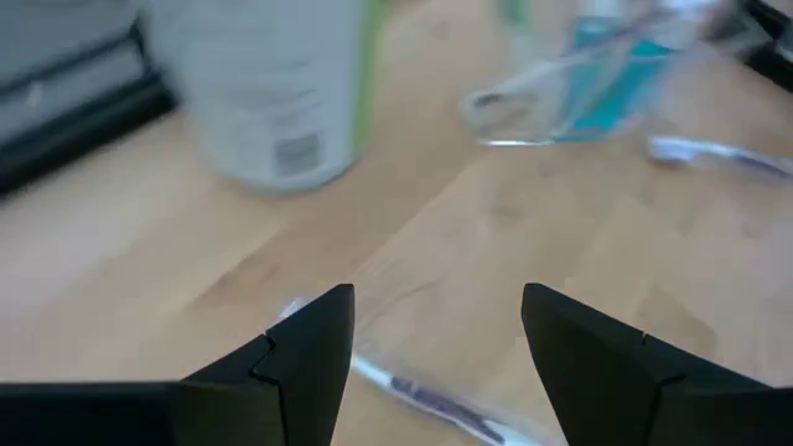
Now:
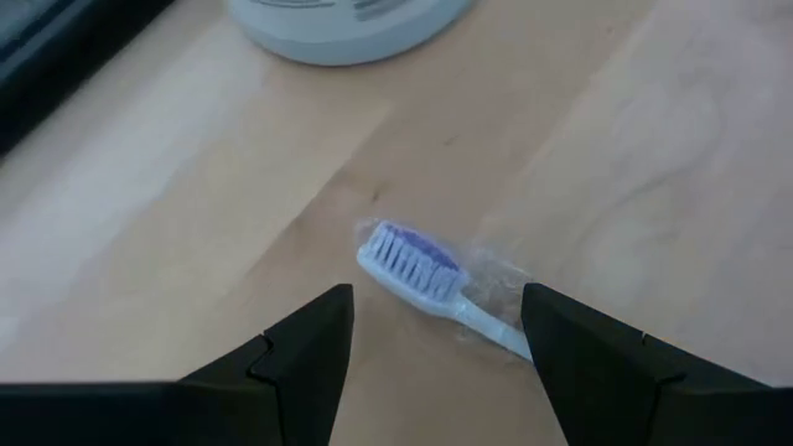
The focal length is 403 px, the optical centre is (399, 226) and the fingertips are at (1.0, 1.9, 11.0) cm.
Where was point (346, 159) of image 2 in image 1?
[255, 248]
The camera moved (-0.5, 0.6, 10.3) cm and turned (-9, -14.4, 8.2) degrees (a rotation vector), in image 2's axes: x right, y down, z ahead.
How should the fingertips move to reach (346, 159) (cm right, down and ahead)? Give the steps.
In image 1: (255, 248)
Lens distortion: small
Without the rotation = (255, 248) rotated by (9, 14.4, -8.2) degrees = (362, 197)
Shift in y = 197 - 159 = 38 px
Pixels from centre = 197 - 226 = -29 px
Depth = (focal length × move down - pixels from centre × move ahead) / shift = (403 × 0.6 - (-29) × 10.3) / 38 = (241.8 - (-298.7)) / 38 = 540.5 / 38 = 14.2 cm
Right of the camera = (x - centre x) × depth / focal length = (346 - 399) × 14.2 / 403 = -1.9 cm
Down from the camera = (y - centre y) × depth / focal length = (159 - 226) × 14.2 / 403 = -2.4 cm
Offset = (right, down, depth) - fingertips = (-1.9, -2.4, 14.2) - (1.0, 1.9, 11.0) = (-2.9, -4.3, 3.2) cm
Is that point where the fingertips would close? no
